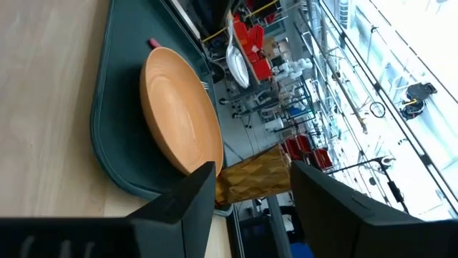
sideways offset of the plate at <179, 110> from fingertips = Left: 0.108 m
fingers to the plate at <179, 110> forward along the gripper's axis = 0.330 m
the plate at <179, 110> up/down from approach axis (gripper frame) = Down: 0.064 m
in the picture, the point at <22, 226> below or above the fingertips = Below
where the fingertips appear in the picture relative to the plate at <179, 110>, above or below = Below
